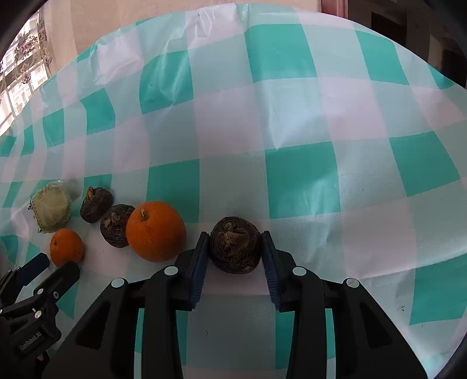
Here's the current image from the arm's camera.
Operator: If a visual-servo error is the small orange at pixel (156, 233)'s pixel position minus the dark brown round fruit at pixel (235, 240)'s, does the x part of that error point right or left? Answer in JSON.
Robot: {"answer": "left"}
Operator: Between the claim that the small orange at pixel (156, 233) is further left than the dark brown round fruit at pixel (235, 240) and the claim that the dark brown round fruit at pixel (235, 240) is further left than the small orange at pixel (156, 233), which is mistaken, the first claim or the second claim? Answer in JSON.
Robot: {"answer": "the second claim"}
